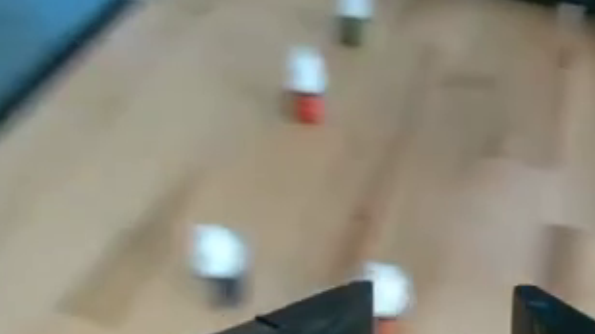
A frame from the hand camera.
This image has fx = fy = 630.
Operator: Of the two, the surface at 211,103 and the surface at 296,232, which one is farther back?
Robot: The surface at 211,103
Operator: Between the surface at 62,16 and the surface at 551,93, which is at greater depth?
Robot: The surface at 62,16
Operator: What's the z-distance of the surface at 389,275 from the camera?
Robot: About 26.0 cm
Operator: From where this photo was taken, how far away is the surface at 441,313?
Robot: About 29.0 cm
Operator: Estimate the distance between the camera and the surface at 524,78.
Robot: About 41.1 cm
